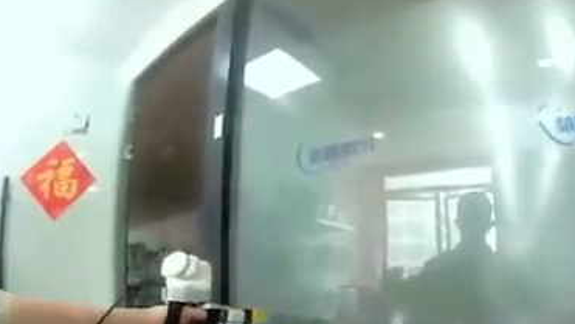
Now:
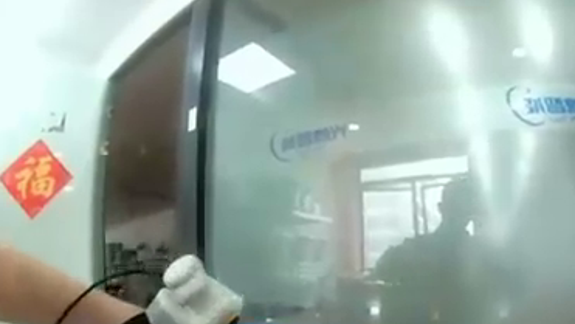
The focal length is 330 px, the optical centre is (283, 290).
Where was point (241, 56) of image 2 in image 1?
[266, 62]
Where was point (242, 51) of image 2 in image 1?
[267, 57]
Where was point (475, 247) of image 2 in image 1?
[497, 264]
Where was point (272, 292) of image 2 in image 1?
[293, 302]
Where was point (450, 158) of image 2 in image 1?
[474, 169]
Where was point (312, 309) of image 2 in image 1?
[333, 321]
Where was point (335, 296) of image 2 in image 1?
[357, 309]
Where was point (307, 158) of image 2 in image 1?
[333, 169]
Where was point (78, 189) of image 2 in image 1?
[101, 192]
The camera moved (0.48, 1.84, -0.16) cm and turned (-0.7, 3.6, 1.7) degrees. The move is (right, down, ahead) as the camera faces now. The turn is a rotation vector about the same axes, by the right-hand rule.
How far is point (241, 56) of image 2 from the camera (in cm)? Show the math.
In image 1: (266, 62)
Lens distortion: too large to triangulate
Depth by eye ≈ 91.8 cm
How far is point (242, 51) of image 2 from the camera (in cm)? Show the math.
In image 1: (267, 57)
Lens distortion: too large to triangulate
Depth by eye ≈ 91.2 cm
